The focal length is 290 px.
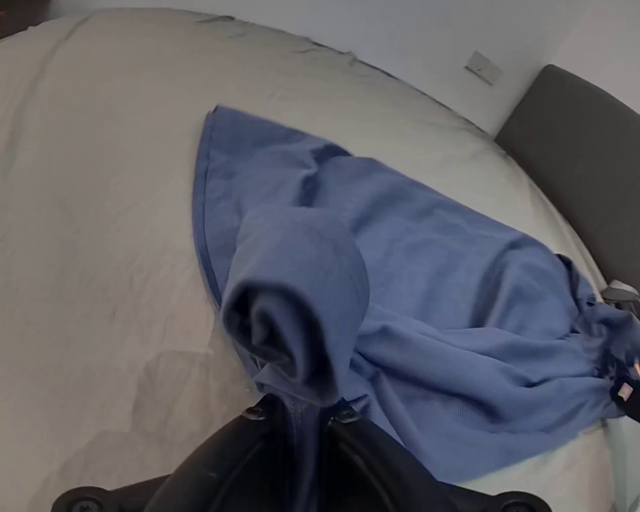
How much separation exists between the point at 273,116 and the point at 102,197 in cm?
22.3

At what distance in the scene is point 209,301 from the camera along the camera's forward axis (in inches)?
5.67

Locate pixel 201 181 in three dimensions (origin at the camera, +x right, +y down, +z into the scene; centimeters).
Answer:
(-8.7, -5.5, 19.5)

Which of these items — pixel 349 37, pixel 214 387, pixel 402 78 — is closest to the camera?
pixel 214 387

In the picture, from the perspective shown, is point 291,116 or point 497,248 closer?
point 497,248

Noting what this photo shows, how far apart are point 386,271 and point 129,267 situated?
0.547 feet

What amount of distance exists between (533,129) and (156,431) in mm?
1418

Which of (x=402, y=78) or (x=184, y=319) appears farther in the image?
(x=402, y=78)

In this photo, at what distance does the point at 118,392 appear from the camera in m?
0.10

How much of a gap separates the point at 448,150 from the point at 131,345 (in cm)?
60.3

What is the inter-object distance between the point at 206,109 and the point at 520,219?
21.00 inches

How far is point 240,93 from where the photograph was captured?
333 millimetres

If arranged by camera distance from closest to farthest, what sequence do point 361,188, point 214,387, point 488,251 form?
point 214,387
point 361,188
point 488,251

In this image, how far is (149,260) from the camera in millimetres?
143

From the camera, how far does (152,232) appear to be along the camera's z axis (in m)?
0.15

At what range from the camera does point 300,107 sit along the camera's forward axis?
14.36 inches

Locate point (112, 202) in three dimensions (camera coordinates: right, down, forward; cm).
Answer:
(-13.6, -3.7, 15.6)

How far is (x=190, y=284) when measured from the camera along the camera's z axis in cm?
14.5

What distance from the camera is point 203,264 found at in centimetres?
15.5

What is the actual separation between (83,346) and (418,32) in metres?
1.32

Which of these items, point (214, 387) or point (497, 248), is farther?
point (497, 248)

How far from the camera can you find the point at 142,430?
9.2cm

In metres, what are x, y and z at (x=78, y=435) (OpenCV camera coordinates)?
(-0.102, 0.075, 0.076)
